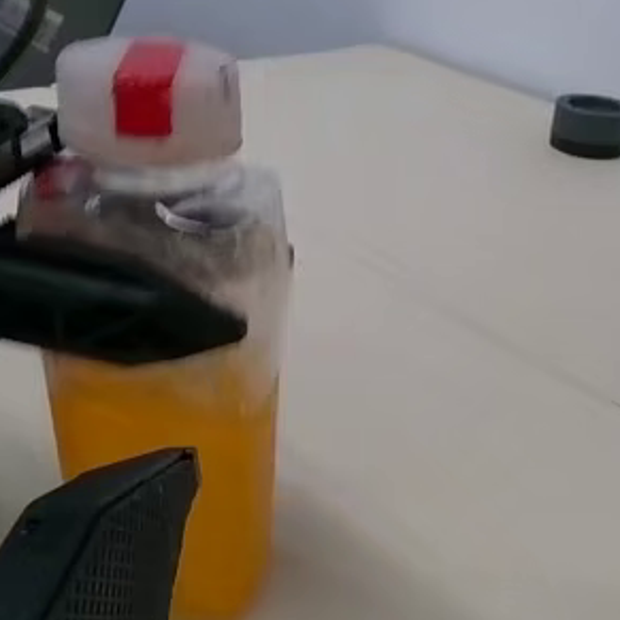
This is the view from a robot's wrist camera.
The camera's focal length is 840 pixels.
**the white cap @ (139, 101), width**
around 4.1 cm

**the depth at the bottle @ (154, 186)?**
around 19.8 cm

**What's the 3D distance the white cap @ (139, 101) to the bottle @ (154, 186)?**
around 2.0 cm

